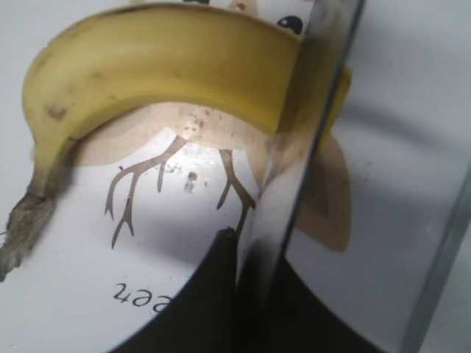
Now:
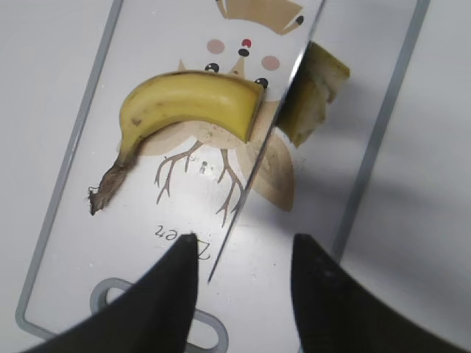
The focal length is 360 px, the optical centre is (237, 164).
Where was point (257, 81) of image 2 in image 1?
[283, 23]
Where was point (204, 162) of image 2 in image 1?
[192, 174]
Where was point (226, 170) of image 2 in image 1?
[231, 187]
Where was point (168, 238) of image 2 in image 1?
[136, 304]
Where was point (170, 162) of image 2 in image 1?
[130, 175]
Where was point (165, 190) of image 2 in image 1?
[124, 223]
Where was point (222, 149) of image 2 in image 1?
[223, 150]
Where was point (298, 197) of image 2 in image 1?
[357, 226]
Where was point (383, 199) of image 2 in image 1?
out of view
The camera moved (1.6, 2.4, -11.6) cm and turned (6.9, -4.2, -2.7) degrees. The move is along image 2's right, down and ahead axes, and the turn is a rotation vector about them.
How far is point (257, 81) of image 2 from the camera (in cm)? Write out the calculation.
In image 1: (283, 23)
Lens distortion: small
Without the rotation = (283, 23) rotated by (-6.9, 4.2, 2.7) degrees = (313, 72)
Parallax in x = 313 − 257 = 56 px
Pixels from centre = 313 − 237 = 76 px
Depth = (focal length × move right − pixels from centre × move ahead) ÷ parallax = (360 × 1.6 − 76 × (-11.6)) ÷ 56 = (576 − (-881.6)) ÷ 56 = 1457.6 ÷ 56 = 26.0 cm
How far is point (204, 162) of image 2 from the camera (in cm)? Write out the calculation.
In image 1: (192, 174)
Lens distortion: small
Without the rotation = (192, 174) rotated by (-6.9, 4.2, 2.7) degrees = (217, 216)
Parallax in y = 216 − 162 = 54 px
Pixels from centre = 216 − 164 = 52 px
Depth = (focal length × move down − pixels from centre × move ahead) ÷ parallax = (360 × 2.4 − 52 × (-11.6)) ÷ 54 = (864 − (-603.2)) ÷ 54 = 1467.2 ÷ 54 = 27.2 cm
